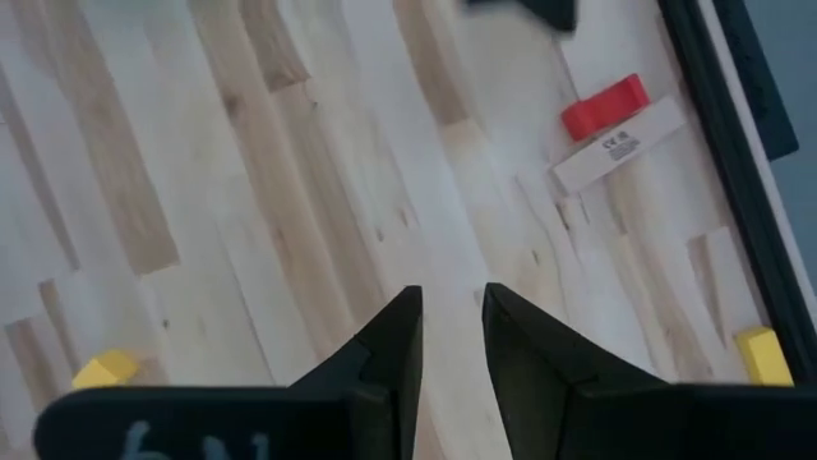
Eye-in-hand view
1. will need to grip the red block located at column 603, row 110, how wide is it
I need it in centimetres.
~3.0 centimetres
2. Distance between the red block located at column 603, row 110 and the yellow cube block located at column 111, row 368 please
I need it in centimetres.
~48.3 centimetres
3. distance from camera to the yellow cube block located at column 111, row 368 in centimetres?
~35.7 centimetres
